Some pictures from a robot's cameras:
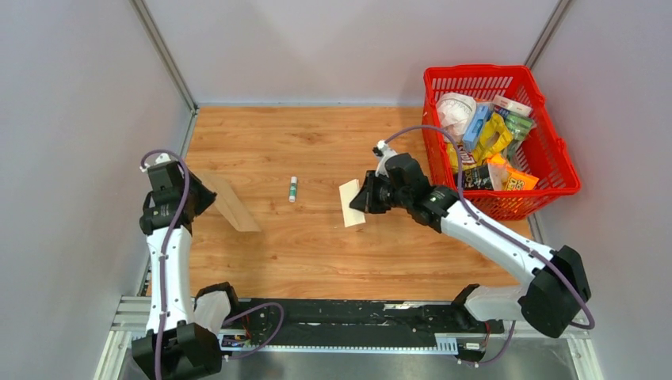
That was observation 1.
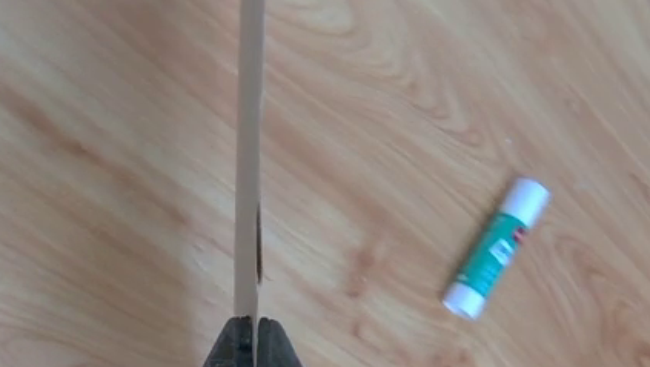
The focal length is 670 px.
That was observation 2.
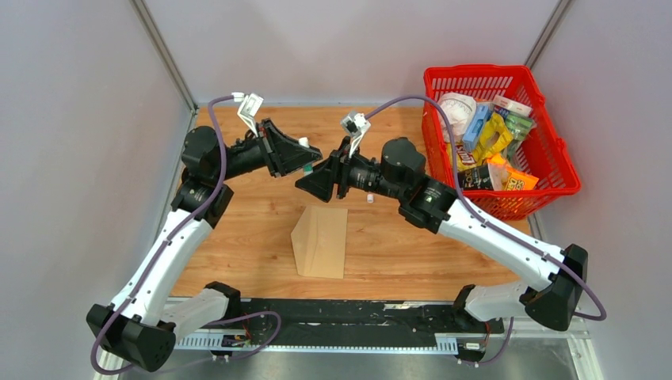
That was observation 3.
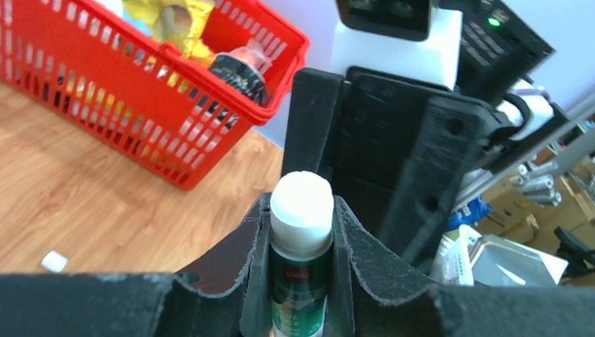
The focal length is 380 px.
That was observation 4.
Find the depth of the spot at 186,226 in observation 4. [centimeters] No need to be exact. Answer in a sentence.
The range from the camera to the spot at 186,226 in observation 4 is 61 cm.
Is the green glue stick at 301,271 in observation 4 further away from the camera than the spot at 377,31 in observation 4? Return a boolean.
False
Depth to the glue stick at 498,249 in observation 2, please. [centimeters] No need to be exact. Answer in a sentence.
The glue stick at 498,249 in observation 2 appears at a camera distance of 37 cm.
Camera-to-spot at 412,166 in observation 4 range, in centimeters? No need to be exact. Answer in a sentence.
The camera sees the spot at 412,166 in observation 4 at a depth of 16 cm.
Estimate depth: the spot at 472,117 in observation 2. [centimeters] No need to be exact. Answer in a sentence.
The z-distance from the camera to the spot at 472,117 in observation 2 is 38 cm.
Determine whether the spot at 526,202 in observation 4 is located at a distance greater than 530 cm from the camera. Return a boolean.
False
